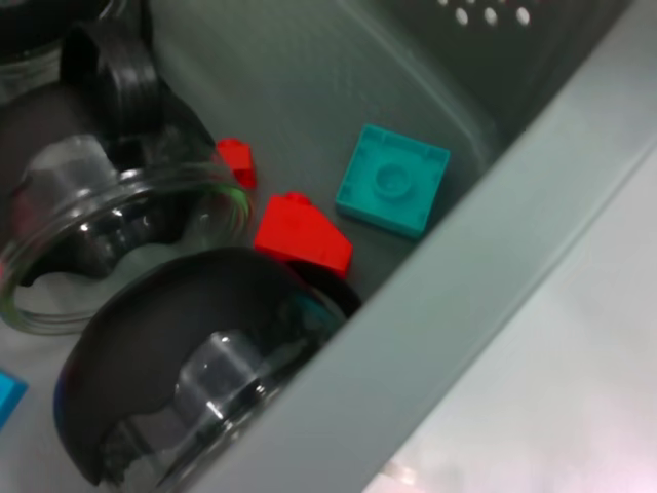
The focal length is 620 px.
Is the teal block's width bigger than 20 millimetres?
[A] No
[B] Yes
B
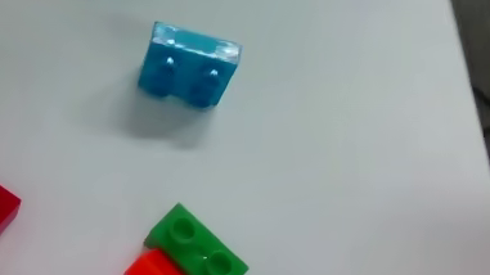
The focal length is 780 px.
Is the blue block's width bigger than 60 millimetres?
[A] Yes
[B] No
B
